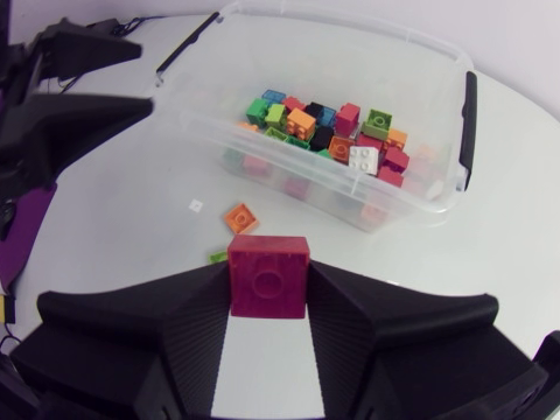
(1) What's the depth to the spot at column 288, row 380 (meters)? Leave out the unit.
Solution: 0.27
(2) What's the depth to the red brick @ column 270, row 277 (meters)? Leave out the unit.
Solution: 0.10
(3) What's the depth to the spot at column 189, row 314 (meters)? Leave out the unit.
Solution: 0.05
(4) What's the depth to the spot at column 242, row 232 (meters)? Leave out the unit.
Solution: 0.32
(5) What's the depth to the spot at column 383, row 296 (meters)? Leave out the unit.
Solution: 0.06
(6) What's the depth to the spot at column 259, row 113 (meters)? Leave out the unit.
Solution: 0.36
